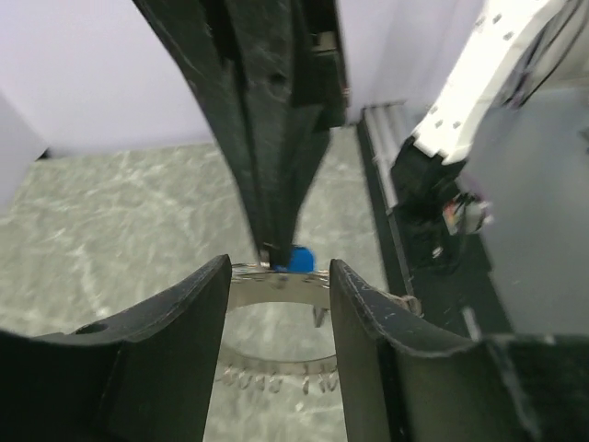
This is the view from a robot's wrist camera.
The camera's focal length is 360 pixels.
Looking at this photo, what's the depth of the spot at pixel (423, 167)?
A: 47 centimeters
B: 79 centimeters
Answer: A
Looking at this photo, what's the depth of the spot at pixel (448, 312)?
A: 49 centimeters
B: 11 centimeters
C: 5 centimeters
D: 23 centimeters
Answer: A
Looking at this photo, what's the depth of the spot at pixel (577, 250)?
A: 52 centimeters
B: 95 centimeters
Answer: A
Looking at this photo, what's the depth of the spot at pixel (353, 353)?
A: 9 centimeters
B: 17 centimeters
Answer: A
Looking at this photo, what's the depth of the spot at pixel (267, 241)?
A: 16 centimeters
B: 8 centimeters
Answer: A
Looking at this photo, what's the depth of the spot at pixel (42, 215)?
A: 68 centimeters
B: 45 centimeters
C: 103 centimeters
Answer: A
What's the camera depth reading for the spot at pixel (232, 194)?
A: 66 centimeters
B: 141 centimeters
C: 31 centimeters
Answer: A
What is the true 3D distance from the spot at pixel (232, 194) to the spot at pixel (448, 312)?
A: 22 centimeters
B: 7 centimeters
C: 12 centimeters
D: 41 centimeters
Answer: D
